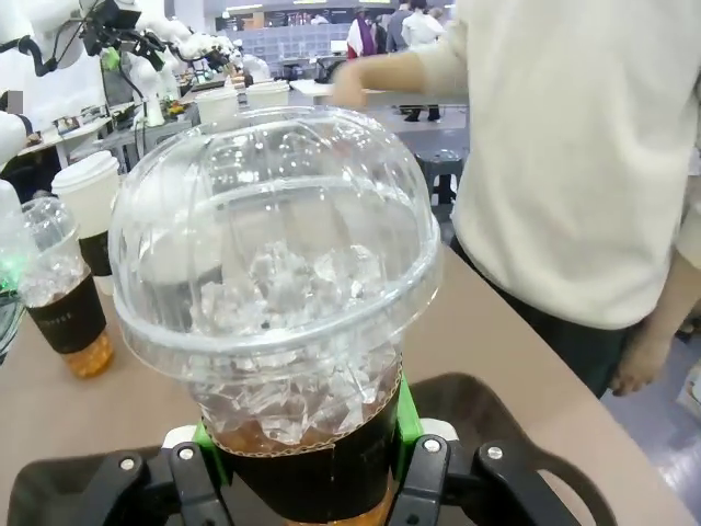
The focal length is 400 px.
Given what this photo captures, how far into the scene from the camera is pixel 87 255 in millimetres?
408

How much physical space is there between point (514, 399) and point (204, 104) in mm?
730

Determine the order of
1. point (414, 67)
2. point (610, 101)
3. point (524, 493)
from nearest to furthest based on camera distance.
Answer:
point (524, 493) < point (610, 101) < point (414, 67)

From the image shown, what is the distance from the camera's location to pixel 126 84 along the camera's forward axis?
2.25 m

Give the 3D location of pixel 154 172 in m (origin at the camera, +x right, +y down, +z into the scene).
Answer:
(-0.048, -0.025, 0.088)

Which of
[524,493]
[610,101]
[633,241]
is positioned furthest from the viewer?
[633,241]

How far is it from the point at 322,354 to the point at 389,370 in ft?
0.08

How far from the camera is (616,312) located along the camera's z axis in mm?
376

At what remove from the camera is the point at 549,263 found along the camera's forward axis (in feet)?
1.38

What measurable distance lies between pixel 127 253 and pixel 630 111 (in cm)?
39.5

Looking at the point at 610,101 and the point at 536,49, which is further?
the point at 536,49

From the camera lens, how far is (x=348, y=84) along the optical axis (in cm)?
52.1

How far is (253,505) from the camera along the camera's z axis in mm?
232

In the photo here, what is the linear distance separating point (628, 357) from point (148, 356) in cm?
54.2

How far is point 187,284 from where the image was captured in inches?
3.21

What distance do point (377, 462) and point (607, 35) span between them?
15.58 inches

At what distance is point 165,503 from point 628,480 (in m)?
0.31

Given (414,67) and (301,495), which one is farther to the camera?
(414,67)

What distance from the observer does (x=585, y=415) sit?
27.6 centimetres

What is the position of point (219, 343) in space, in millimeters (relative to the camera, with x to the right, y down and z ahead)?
(-27, 14, 78)

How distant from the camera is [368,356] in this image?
9.3 centimetres

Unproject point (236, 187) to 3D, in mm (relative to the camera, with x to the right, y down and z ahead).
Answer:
(-26, -19, 86)

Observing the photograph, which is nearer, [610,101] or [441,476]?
[441,476]
